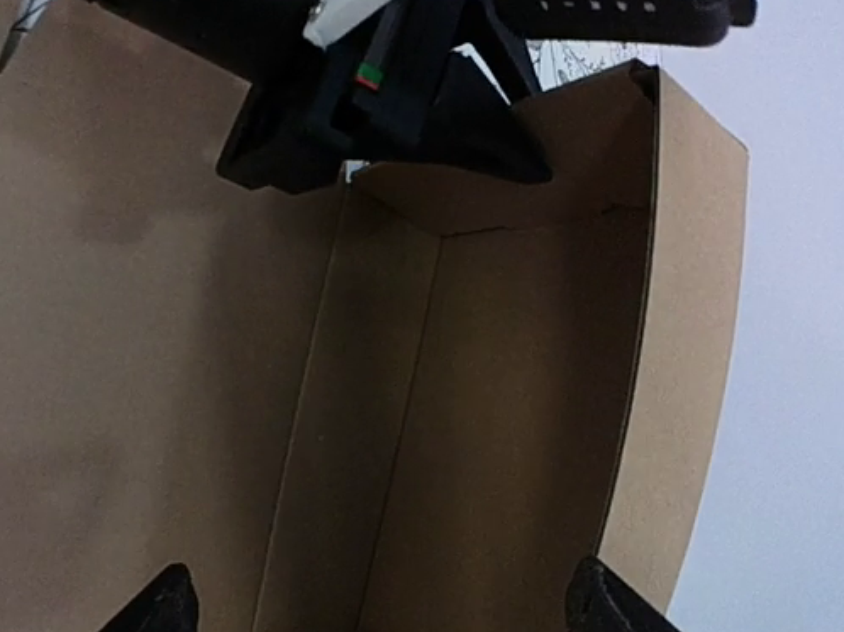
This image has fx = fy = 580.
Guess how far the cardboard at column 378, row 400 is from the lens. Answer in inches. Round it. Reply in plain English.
12 in, roughly.
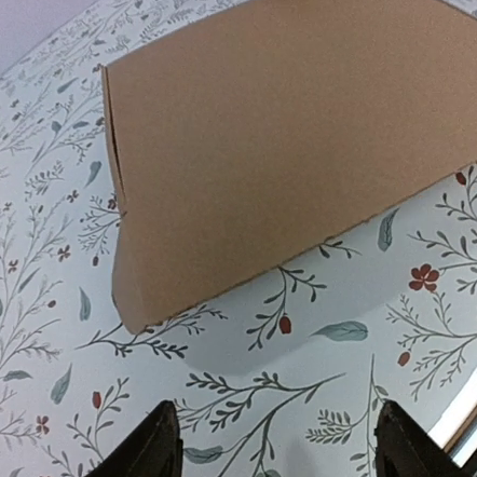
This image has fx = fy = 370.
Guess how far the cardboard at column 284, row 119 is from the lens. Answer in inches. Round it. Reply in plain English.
7 in, roughly.
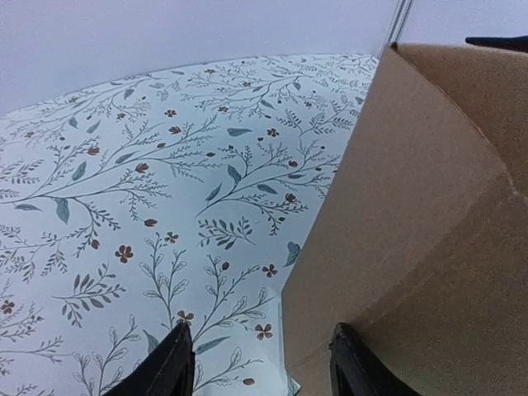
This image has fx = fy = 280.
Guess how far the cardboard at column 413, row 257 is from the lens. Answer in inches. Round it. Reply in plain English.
3 in, roughly.
